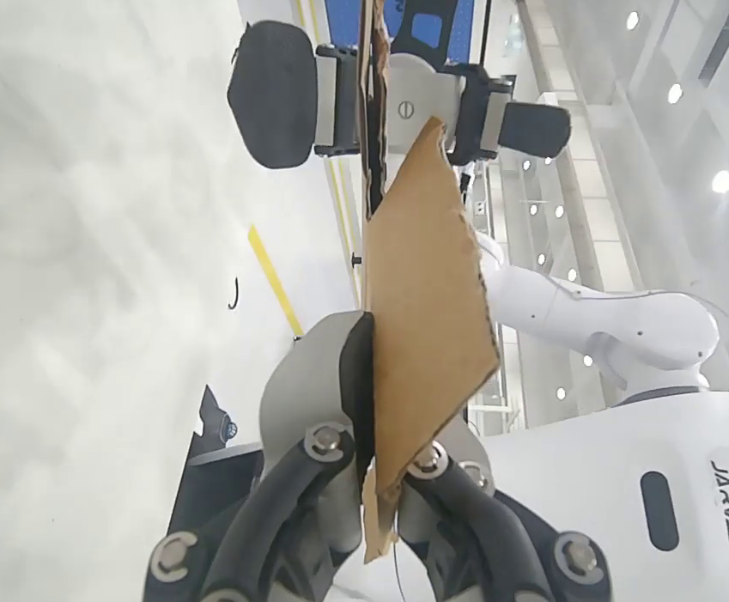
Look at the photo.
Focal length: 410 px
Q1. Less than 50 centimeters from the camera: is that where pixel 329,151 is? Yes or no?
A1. Yes

